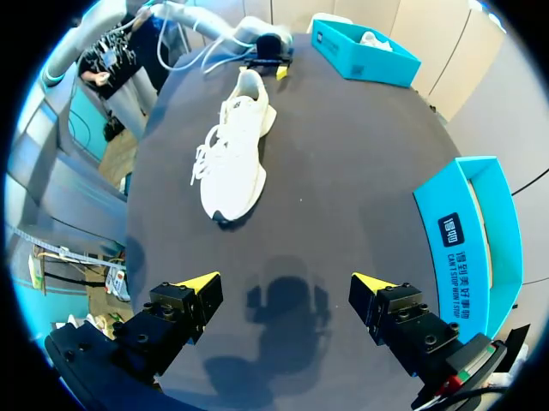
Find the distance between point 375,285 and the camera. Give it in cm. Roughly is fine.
About 9 centimetres.
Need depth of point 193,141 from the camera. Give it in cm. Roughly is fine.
About 36 centimetres.
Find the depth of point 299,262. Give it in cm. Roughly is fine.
About 28 centimetres.
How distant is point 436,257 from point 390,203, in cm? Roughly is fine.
About 15 centimetres.
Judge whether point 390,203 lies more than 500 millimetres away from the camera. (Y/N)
N.
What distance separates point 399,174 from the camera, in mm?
About 331 millimetres.
